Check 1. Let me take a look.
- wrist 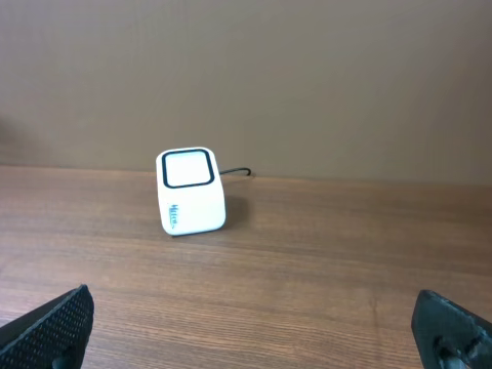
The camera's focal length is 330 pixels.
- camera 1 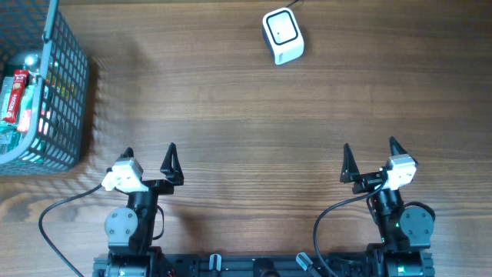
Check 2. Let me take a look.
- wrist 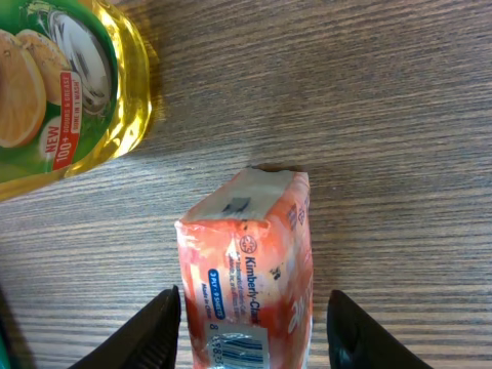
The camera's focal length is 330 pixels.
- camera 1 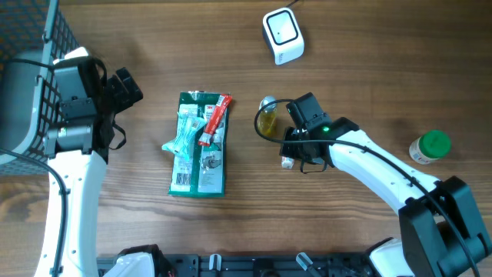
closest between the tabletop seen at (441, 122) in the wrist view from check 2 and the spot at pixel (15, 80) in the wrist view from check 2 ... the spot at pixel (15, 80) in the wrist view from check 2
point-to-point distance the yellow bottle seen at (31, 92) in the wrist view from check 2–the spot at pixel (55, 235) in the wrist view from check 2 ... 4.2 inches
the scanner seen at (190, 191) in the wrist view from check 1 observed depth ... 18.4 inches
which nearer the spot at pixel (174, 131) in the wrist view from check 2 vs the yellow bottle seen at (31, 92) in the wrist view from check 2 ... the yellow bottle seen at (31, 92) in the wrist view from check 2
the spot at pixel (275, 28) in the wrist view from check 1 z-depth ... 21.0 inches
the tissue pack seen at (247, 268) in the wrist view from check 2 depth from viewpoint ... 2.9 inches
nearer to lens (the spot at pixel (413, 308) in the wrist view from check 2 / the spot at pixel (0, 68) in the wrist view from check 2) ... the spot at pixel (0, 68) in the wrist view from check 2
